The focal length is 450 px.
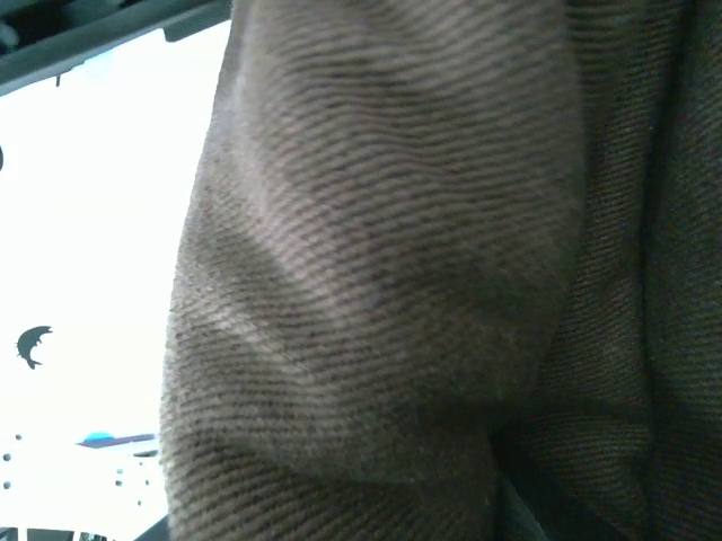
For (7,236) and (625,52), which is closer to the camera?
(625,52)

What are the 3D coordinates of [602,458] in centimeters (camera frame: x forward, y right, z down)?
(8.6, 4.7, 3.7)

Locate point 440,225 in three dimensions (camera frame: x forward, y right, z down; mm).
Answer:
(64, 11, -7)

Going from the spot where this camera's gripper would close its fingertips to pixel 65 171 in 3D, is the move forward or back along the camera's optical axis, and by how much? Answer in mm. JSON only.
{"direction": "forward", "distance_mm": 447}

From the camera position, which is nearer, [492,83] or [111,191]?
[492,83]

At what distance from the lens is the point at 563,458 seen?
0.086 metres

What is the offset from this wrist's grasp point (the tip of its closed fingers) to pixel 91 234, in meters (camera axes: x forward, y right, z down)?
(0.496, -0.370, -0.084)

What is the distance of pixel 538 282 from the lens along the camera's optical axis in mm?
70

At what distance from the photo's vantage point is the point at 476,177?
67 millimetres

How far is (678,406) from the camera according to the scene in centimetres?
8.9

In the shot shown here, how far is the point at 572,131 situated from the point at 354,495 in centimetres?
6.6

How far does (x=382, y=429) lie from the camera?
0.211 feet

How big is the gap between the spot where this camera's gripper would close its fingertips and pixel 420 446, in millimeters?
30

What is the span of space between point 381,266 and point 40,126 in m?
0.612

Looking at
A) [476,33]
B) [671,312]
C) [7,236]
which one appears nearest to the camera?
[476,33]

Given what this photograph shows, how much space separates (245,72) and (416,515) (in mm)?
75

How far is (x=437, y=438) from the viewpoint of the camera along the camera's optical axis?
0.069 metres

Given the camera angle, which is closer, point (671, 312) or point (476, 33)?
point (476, 33)

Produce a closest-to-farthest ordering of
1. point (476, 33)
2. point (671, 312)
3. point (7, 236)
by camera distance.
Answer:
point (476, 33)
point (671, 312)
point (7, 236)

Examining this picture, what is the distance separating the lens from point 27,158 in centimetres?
52.4

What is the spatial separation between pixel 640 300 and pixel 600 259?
0.62 inches

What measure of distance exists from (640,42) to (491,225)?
47mm

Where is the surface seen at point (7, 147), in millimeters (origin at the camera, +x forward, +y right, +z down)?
(513, -419, -146)

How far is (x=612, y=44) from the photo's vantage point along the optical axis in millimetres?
71

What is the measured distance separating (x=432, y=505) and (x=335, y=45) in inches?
2.80

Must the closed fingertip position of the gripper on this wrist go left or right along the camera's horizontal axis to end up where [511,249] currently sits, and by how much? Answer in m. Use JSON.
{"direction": "right", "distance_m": 0.020}

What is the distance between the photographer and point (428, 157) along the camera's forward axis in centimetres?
6.6
